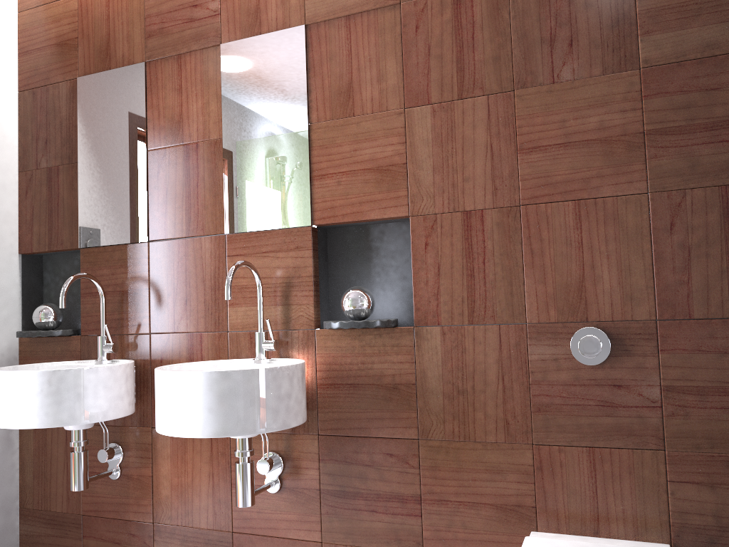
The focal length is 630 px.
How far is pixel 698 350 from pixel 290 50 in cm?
145

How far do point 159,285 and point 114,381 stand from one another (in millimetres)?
368

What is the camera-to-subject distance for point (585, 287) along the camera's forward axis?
5.35 ft

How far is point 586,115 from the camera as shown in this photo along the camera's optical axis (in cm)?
165

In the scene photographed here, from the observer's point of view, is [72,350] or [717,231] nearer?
[717,231]

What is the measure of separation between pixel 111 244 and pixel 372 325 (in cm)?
107

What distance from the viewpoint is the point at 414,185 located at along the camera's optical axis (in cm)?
182

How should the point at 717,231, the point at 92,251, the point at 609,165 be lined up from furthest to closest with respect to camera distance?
the point at 92,251, the point at 609,165, the point at 717,231

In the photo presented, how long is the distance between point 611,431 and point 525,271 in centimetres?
46

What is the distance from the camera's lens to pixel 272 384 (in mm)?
1632

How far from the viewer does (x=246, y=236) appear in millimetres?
2034

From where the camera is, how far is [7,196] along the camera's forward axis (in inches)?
94.3

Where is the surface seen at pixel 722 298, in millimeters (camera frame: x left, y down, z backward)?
(-852, 60, -1504)

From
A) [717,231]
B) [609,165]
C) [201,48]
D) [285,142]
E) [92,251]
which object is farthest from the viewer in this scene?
[92,251]

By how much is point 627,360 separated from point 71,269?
2027 millimetres

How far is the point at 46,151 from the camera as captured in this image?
2390 mm

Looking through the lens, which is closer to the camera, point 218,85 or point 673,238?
point 673,238

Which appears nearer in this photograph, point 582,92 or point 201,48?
point 582,92

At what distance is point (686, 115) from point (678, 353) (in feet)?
1.91

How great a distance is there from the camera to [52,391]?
1825mm

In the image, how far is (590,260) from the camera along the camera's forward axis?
1628mm

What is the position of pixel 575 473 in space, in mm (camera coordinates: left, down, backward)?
(-541, 512, -1619)

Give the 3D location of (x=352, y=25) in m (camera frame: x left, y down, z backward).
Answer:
(0.04, -0.75, -1.93)
